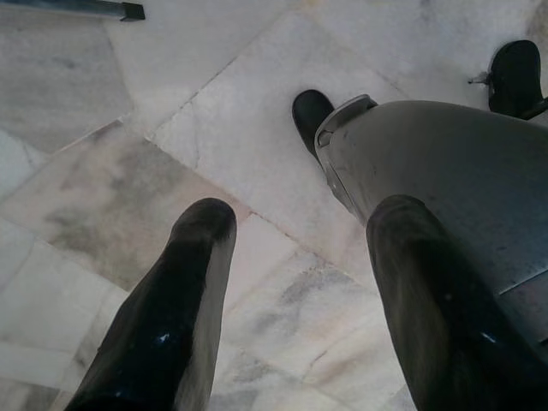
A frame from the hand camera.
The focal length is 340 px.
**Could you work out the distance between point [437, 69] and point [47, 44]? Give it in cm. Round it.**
61 cm

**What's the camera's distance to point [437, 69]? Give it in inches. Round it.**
21 in

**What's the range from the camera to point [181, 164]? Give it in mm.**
585 mm

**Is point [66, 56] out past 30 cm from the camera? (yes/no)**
yes

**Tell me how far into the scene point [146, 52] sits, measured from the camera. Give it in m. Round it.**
0.53 m

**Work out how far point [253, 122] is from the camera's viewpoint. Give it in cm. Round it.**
57 cm

